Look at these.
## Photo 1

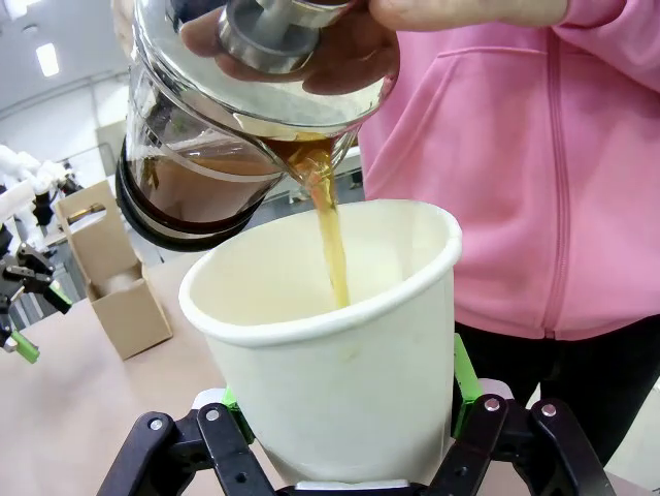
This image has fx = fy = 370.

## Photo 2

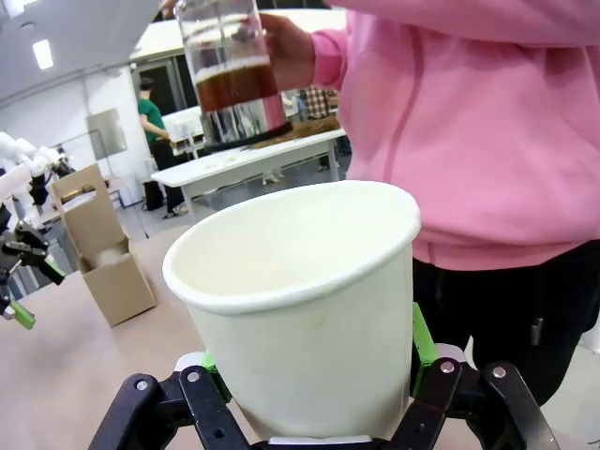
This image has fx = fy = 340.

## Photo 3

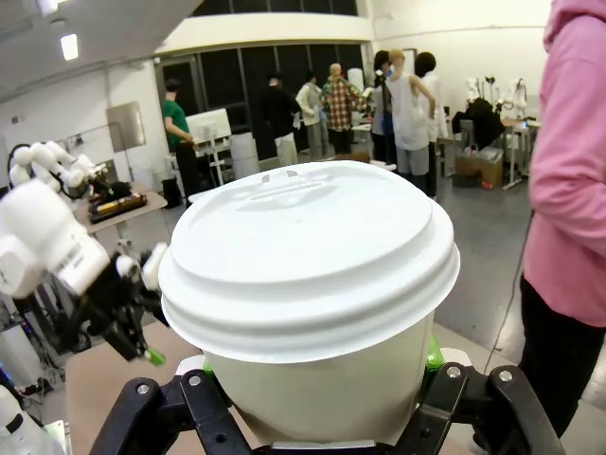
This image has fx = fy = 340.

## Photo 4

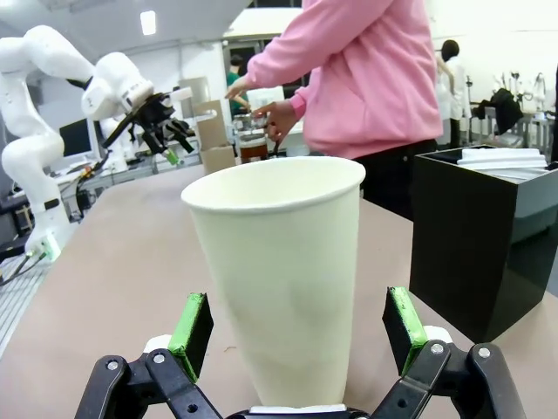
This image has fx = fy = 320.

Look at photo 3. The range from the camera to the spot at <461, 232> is 303.3 cm.
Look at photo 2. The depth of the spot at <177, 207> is 428.9 cm.
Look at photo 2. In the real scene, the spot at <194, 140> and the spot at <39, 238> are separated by 492.0 cm, point to point.
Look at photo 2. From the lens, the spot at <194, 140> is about 491.7 cm away.
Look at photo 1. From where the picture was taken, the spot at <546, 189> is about 22.8 cm away.
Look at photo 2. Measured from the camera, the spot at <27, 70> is 330.2 cm away.
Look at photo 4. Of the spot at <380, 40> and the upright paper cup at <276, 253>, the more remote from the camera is the spot at <380, 40>.
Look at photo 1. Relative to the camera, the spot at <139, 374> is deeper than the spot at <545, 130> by 19.5 cm.
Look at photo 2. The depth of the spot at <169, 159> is 407.9 cm.
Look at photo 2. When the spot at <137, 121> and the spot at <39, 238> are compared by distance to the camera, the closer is the spot at <39, 238>.
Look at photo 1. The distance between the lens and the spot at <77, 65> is 377.3 cm.
